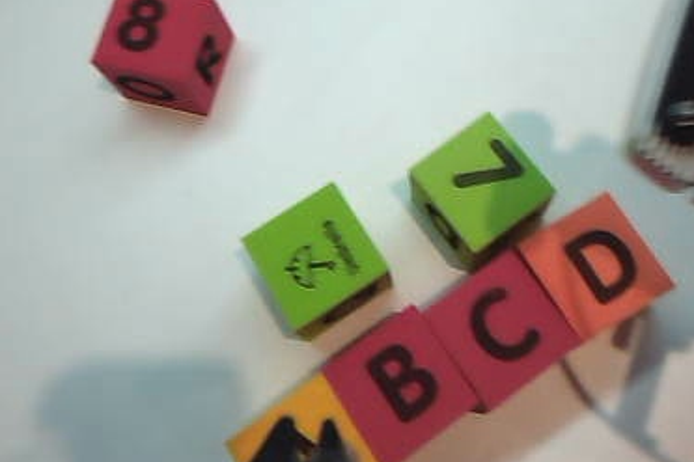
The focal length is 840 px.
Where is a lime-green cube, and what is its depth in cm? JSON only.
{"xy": [316, 256], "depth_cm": 39.0}
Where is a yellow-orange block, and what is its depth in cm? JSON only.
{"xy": [310, 405], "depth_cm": 36.7}
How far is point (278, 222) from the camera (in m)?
0.40
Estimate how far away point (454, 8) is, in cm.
48.4
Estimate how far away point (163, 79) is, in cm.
42.5
